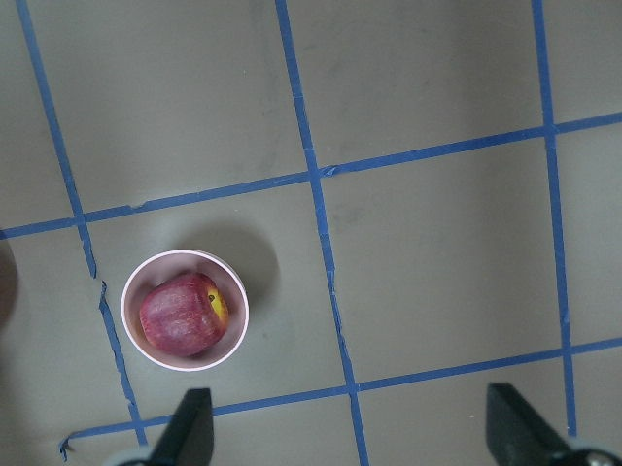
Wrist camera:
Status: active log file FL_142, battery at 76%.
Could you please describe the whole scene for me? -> A pale pink bowl holding a dark red, apple-like object with a yellow patch sits on a grey surface. The surface is marked with a grid of blue lines, and dark gripper parts show at the bottom edge. Part of another dark, rounded shape is visible at the left edge.
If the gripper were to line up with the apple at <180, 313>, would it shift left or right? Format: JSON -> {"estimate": "left"}
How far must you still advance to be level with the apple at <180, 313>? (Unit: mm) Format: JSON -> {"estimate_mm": 260}
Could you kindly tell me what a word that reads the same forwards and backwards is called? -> A word that reads the same in both directions is called a palindrome.
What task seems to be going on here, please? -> It looks like a gripper is being used for a pick-and-place task involving the fruit-like object and the bowl, though the photo alone doesn't show whether it is being picked up or has just been put down.
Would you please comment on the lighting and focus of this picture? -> The lighting is fairly dim and soft, while the bowl and the grid lines are reasonably clear and the gripper parts at the bottom look blurry.
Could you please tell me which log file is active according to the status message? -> The active log file is FL_142.
